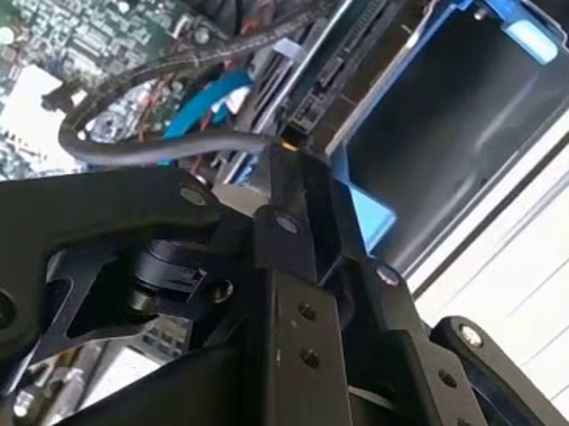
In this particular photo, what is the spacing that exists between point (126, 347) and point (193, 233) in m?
0.14

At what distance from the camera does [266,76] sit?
0.25 metres

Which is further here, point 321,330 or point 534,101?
point 534,101

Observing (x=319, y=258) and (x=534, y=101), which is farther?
(x=534, y=101)

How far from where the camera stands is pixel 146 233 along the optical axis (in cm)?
10.0

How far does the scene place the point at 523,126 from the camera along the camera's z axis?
0.648ft

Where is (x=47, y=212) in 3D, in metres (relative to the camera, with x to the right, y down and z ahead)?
(-0.034, 0.000, 0.089)

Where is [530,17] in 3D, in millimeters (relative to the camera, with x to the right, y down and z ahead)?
(70, -55, 175)

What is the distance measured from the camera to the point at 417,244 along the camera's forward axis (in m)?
0.22

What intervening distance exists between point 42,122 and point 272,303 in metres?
0.29

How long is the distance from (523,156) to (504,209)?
0.02 meters

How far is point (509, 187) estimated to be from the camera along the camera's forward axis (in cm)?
18.9

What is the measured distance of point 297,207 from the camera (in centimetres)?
13.4

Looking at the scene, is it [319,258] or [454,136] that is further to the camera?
[454,136]

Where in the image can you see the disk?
[408, 109]

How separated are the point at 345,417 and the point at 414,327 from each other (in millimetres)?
39

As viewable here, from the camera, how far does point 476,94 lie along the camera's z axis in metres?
0.24

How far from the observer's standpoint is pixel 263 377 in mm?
78
